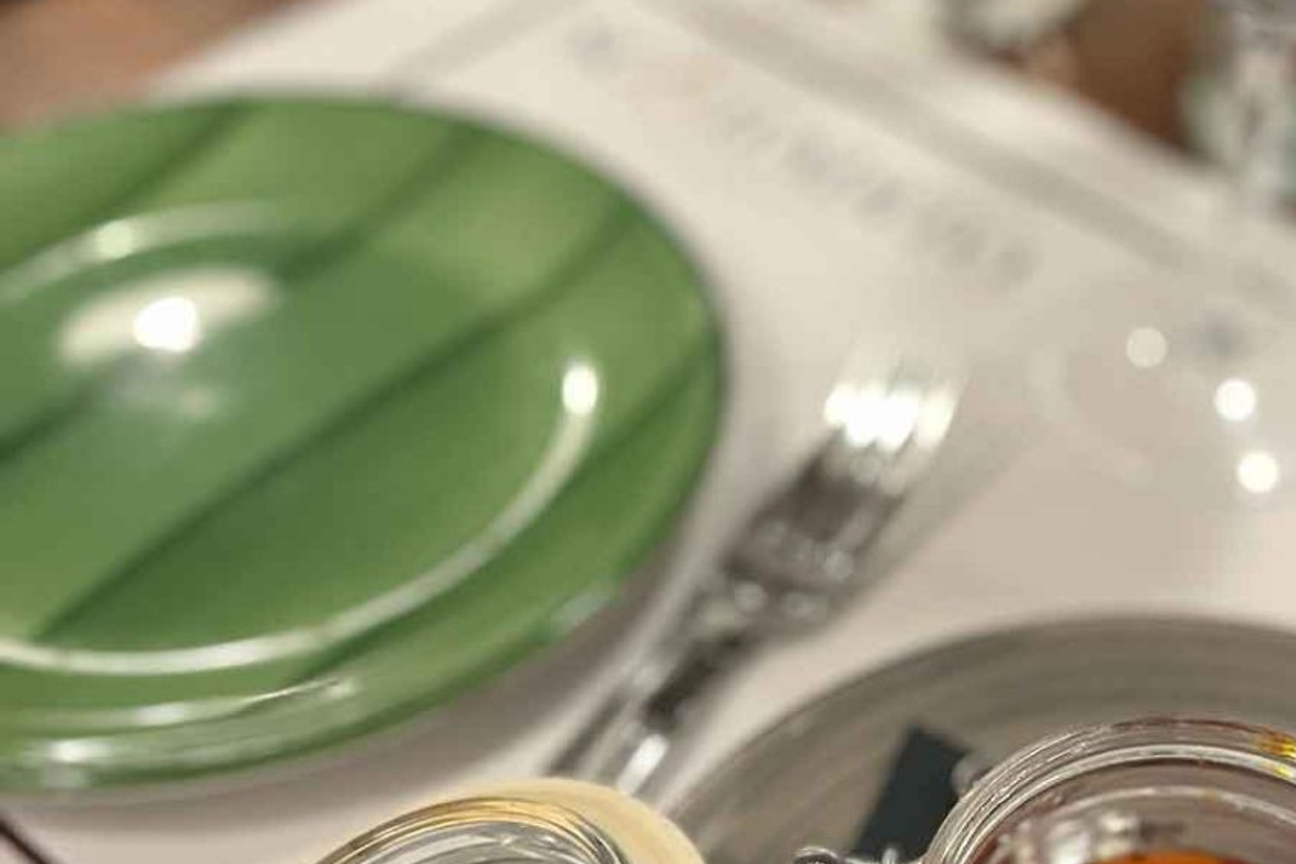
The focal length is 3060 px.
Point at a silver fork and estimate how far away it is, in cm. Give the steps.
Location: (776, 566)
Edge pixels: (594, 774), (943, 372)
Size in the image = √((943 − 594)² + (774 − 372)²) = 532 px
Real size ≈ 9.7 cm
Depth = focal length × real size / size in the image = 3060 × 9.7 / 532 = 55.8 cm
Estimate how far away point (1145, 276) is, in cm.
66.0
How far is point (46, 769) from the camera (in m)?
0.490
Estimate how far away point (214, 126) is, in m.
0.624
